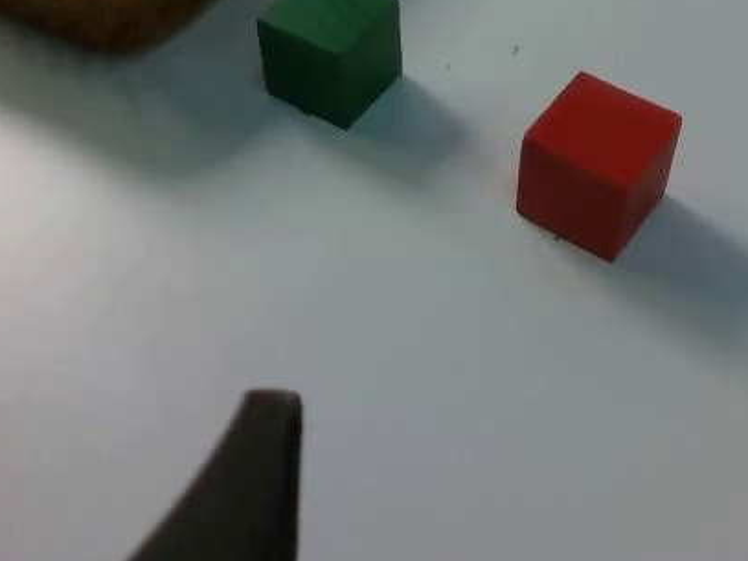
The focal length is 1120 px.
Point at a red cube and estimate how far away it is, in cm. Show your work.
Pixel: (598, 149)
Edges: (558, 235), (629, 94)
Span in pixels = sqrt((629 - 558)^2 + (235 - 94)^2) = 158 px
Real span ≈ 6.8 cm
Depth = focal length * real span / span in pixels = 1120 * 6.8 / 158 = 48.2 cm
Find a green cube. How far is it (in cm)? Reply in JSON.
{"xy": [329, 37], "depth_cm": 51.6}
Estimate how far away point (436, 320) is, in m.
0.472
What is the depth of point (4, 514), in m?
0.424
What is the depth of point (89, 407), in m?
0.452
